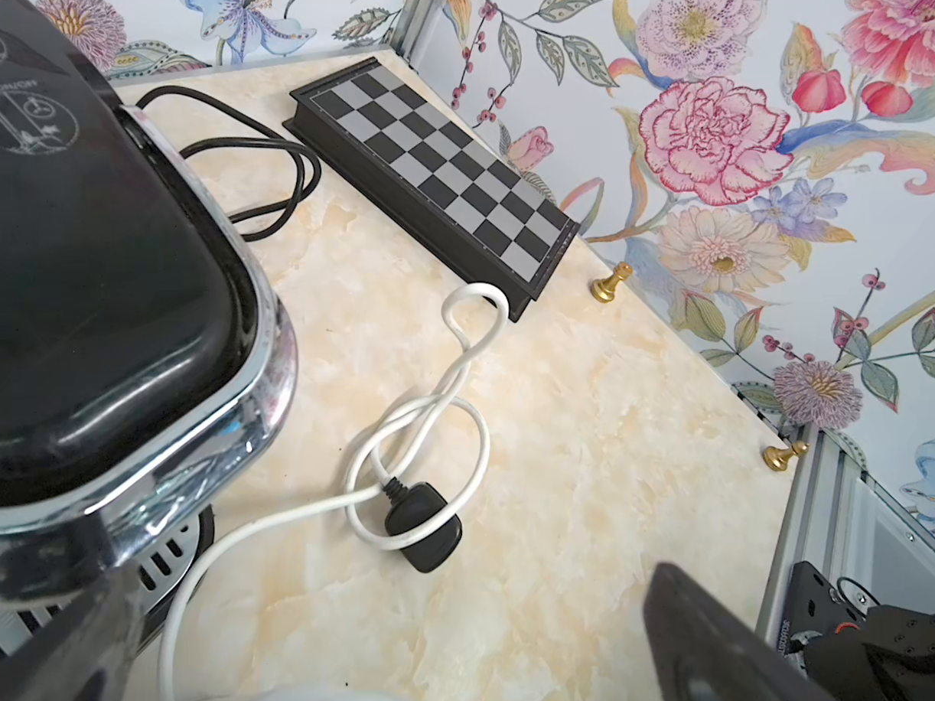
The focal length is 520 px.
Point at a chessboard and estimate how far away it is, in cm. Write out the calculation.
Position in the image: (452, 193)
Endpoints: (320, 80), (550, 276)
Apparent size = sqrt((550 - 320)^2 + (276 - 80)^2) = 302 px
Actual size ≈ 31.3 cm
Depth = focal length * actual size / apparent size = 520 * 31.3 / 302 = 53.9 cm
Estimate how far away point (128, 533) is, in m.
0.103
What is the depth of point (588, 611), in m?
0.376
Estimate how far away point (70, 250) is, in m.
0.116
